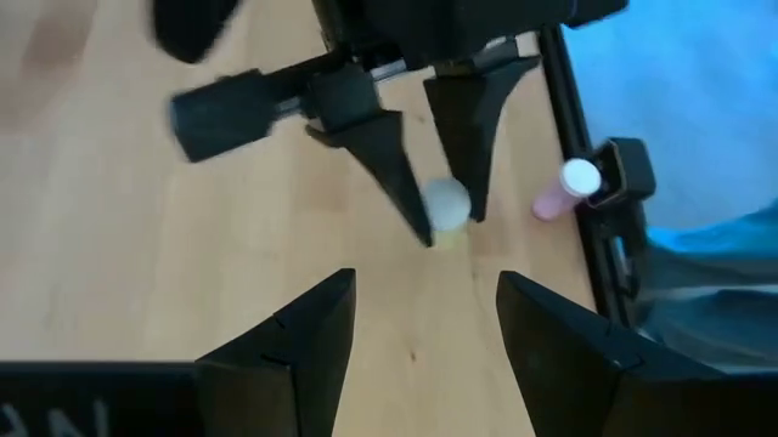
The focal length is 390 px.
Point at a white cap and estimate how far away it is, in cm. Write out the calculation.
Location: (579, 175)
Edges: (565, 163), (593, 191)
Apparent size = √((593 − 565)² + (191 − 163)²) = 40 px
True size ≈ 2.7 cm
Depth = focal length × true size ÷ apparent size = 390 × 2.7 ÷ 40 = 26.3 cm
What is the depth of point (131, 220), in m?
0.300
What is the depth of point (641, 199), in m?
0.288
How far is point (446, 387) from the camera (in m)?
0.275
